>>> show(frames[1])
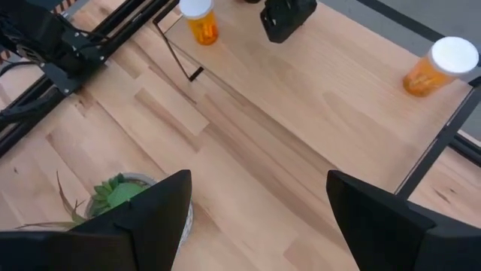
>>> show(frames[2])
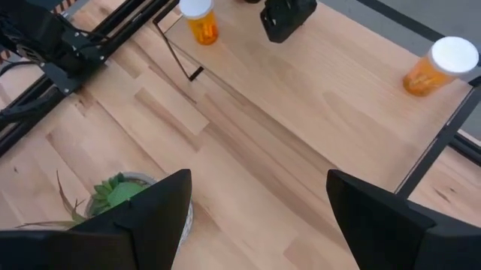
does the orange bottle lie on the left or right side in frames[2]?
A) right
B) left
A
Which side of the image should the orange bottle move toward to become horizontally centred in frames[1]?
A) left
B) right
A
